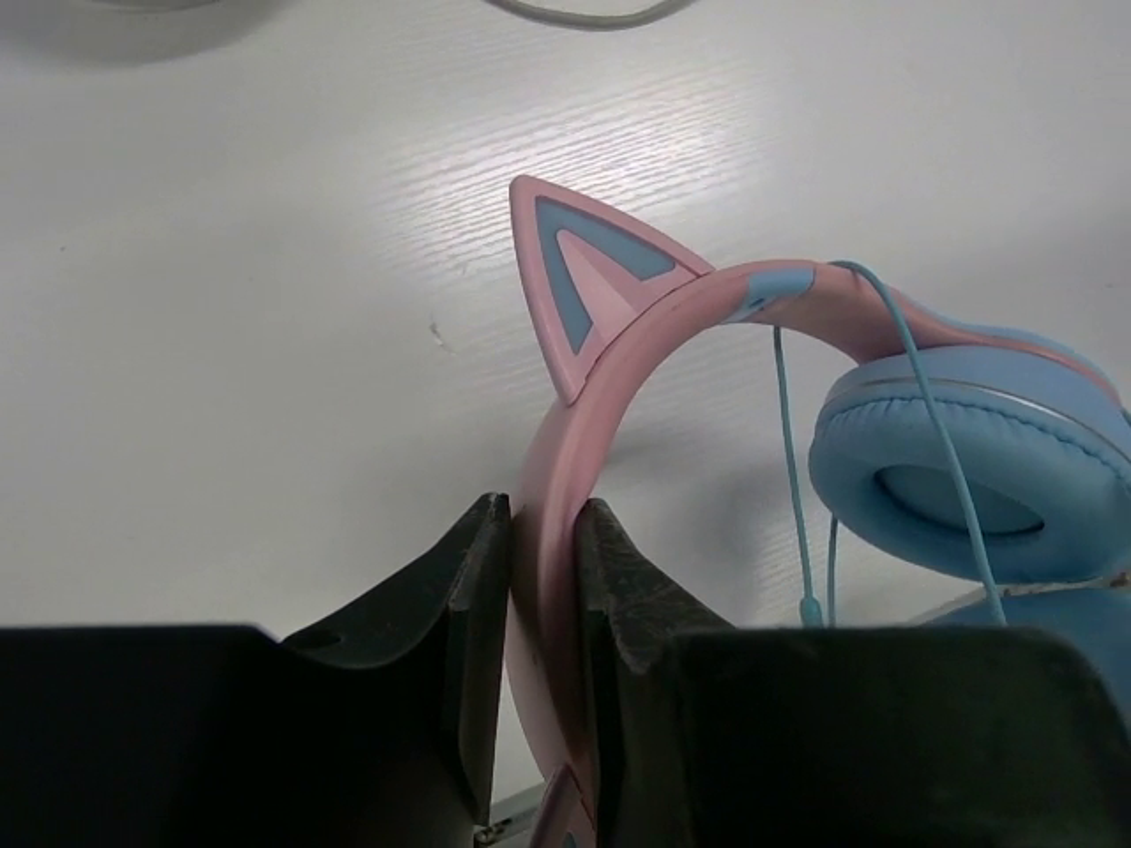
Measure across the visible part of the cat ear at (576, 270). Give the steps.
Actual size ≈ 3.7 cm
Endpoints: (511, 201), (627, 324)
Size in the image = √((627 - 511)² + (324 - 201)²) = 169 px
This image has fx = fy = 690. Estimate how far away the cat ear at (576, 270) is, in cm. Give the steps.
Depth = focal length · actual size / size in the image = 690 · 3.7 / 169 = 15.1 cm
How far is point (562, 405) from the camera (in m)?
0.147
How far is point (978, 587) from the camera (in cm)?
31.9
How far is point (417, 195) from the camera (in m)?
0.275
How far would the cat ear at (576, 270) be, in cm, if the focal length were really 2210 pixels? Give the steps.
Depth = focal length · actual size / size in the image = 2210 · 3.7 / 169 = 48.4 cm
